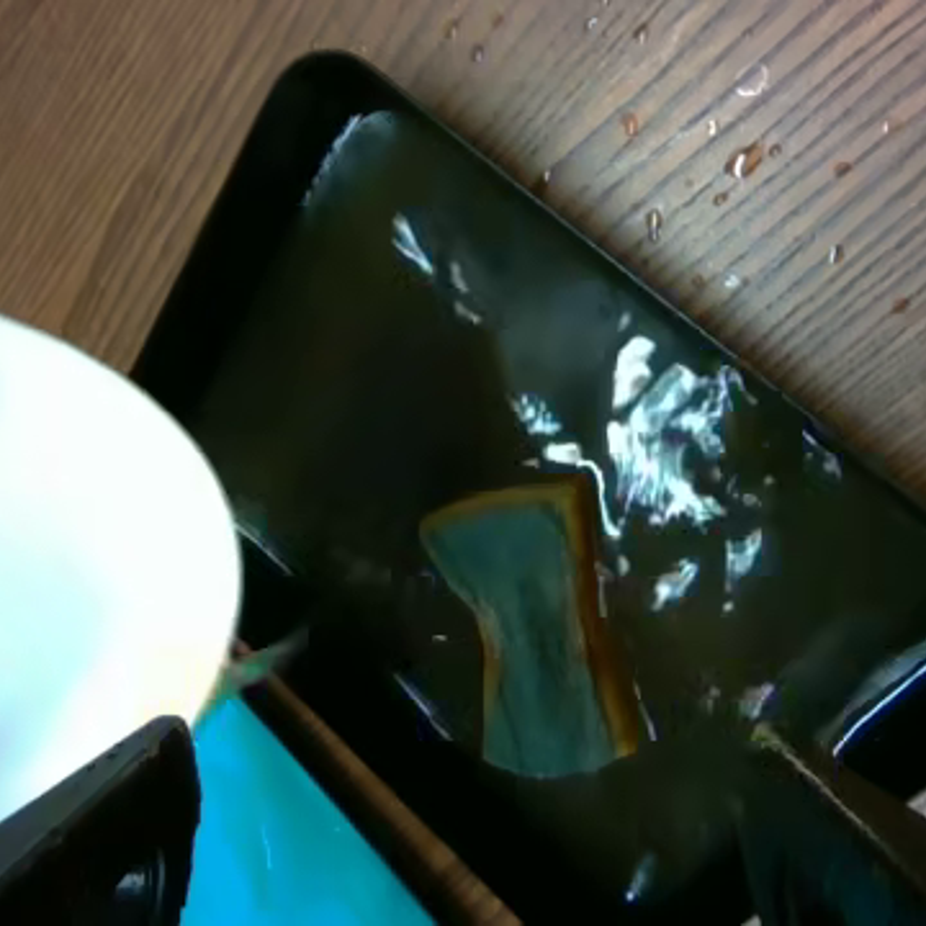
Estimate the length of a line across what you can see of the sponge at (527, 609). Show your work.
Real span ≈ 10.7 cm
Edge pixels: (500, 490), (565, 776)
Span in pixels = √((565 − 500)² + (776 − 490)²) = 293 px
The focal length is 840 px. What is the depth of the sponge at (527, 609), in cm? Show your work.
Distance = focal length × real span / span in pixels = 840 × 10.7 / 293 = 30.7 cm
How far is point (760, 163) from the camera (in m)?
0.240
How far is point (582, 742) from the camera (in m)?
0.294
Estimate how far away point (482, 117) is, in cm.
27.0
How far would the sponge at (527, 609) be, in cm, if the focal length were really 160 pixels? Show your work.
Distance = focal length × real span / span in pixels = 160 × 10.7 / 293 = 5.8 cm
